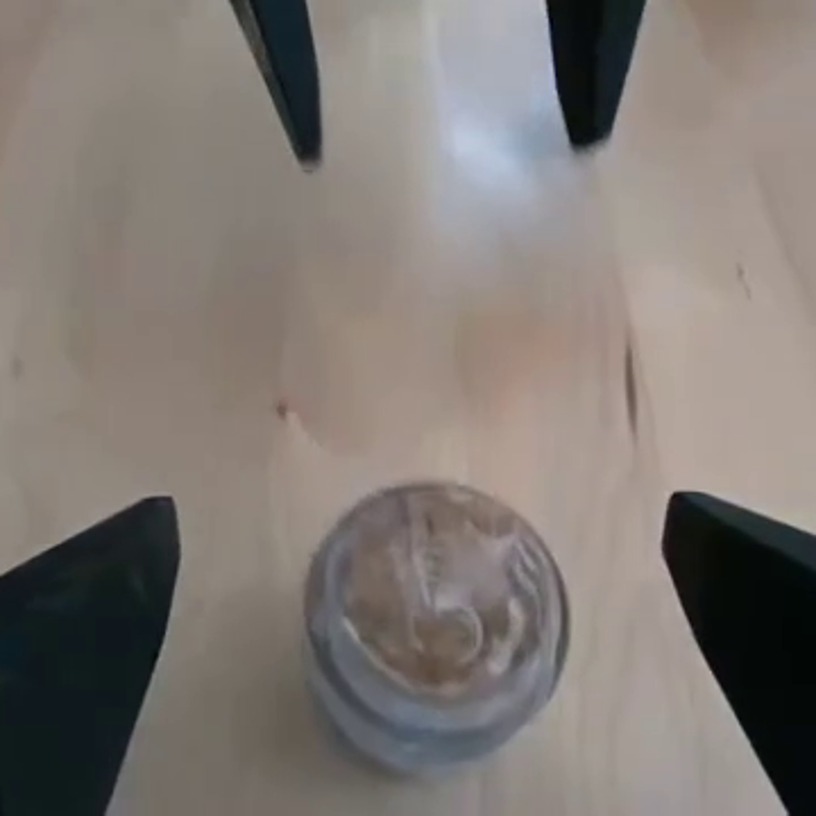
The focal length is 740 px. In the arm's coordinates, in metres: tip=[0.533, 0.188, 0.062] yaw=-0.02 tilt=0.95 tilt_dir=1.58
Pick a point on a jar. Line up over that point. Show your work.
Jar: pixel (438, 595)
Where the gripper would land: (418, 535)
Offset right in the image ≈ 0.002 m
Offset up in the image ≈ -0.009 m
Image right, in the arm's axes = (cos(yaw), sin(yaw)) = (cos(-0.02), sin(-0.02)) = (1.000, -0.020)
Image up, in the arm's axes = (-sin(yaw), cos(yaw)) = (0.020, 1.000)
Move = offset right × image right + offset up × image up = 0.002 × (1.000, -0.020) + (-0.009) × (0.020, 1.000) = (0.002, -0.009) m
Target = tip + move = (0.533, 0.188) + (0.002, -0.009) = (0.535, 0.179) m
Length of the move = √(0.002² + (-0.009)²) = 0.009 m
Lined up already (within 0.02 m)? 0.009 < 0.02, so yes
